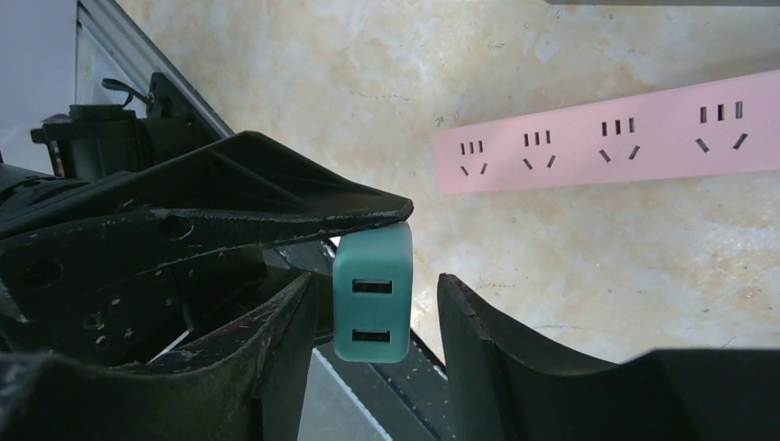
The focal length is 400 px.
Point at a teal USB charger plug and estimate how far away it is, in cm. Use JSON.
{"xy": [372, 264], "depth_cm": 12.4}
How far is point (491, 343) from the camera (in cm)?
8.0
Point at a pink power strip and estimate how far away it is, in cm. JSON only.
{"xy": [697, 130], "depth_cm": 18.9}
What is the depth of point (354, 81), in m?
0.33
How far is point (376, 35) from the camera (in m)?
0.31
